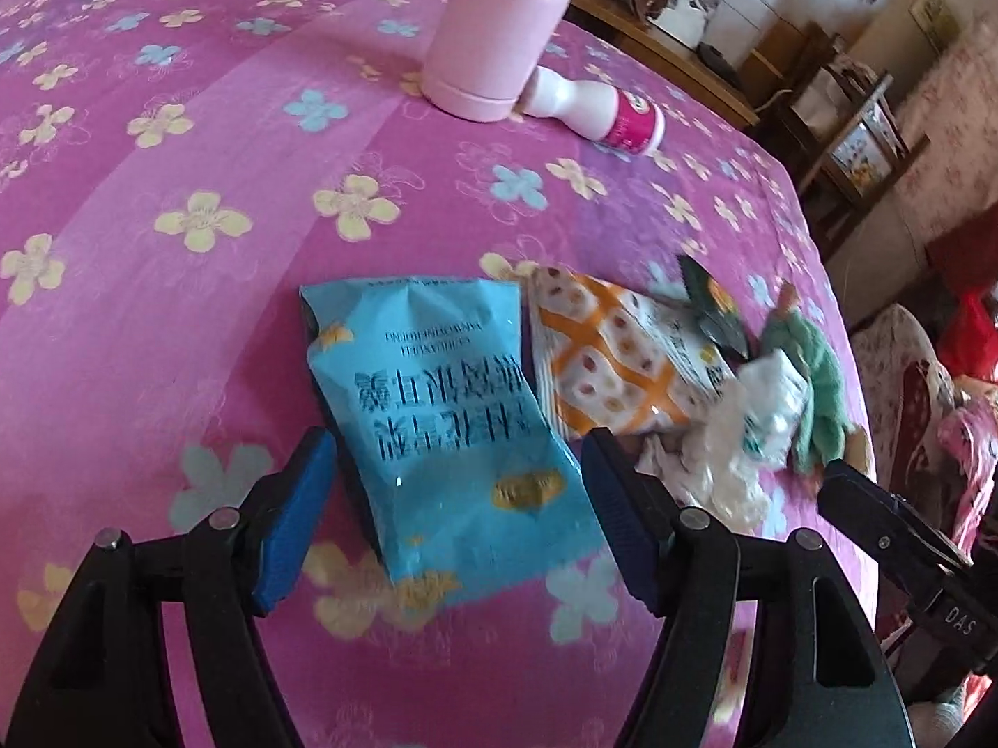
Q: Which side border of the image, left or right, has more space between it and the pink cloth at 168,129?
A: right
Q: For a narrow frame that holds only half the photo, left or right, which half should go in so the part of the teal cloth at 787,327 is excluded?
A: left
